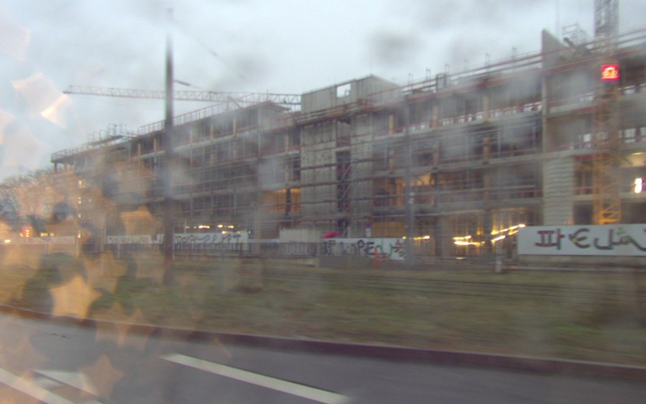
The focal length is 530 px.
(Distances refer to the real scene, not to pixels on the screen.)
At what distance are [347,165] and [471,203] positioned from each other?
14.8 meters

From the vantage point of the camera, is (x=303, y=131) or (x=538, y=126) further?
(x=303, y=131)

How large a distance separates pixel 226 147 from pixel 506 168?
143ft

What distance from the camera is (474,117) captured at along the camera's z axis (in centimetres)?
4982

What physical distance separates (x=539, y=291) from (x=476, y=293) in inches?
86.0

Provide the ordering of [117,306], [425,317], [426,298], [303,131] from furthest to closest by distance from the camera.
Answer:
[303,131] → [426,298] → [117,306] → [425,317]

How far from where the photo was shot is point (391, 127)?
185ft

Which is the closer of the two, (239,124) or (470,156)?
(470,156)

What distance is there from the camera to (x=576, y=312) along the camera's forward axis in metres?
11.5

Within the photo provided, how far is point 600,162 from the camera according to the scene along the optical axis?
42.2 m

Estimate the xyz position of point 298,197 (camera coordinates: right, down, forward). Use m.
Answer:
(-3.28, -0.57, 72.42)

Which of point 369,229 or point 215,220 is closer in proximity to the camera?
point 369,229

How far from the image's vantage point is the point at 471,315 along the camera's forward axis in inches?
427

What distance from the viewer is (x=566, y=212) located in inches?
1467

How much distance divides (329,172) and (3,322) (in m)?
52.9

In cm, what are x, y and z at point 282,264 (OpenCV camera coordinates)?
(-299, 458, 3952)

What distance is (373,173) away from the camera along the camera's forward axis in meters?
57.8

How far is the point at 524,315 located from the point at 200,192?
73.6m

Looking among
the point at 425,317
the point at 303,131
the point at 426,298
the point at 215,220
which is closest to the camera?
the point at 425,317

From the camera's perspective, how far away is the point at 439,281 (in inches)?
871

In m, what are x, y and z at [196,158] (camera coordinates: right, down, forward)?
(-18.39, -6.19, 78.14)

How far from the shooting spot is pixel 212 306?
11.4 metres

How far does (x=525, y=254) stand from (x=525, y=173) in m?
13.9
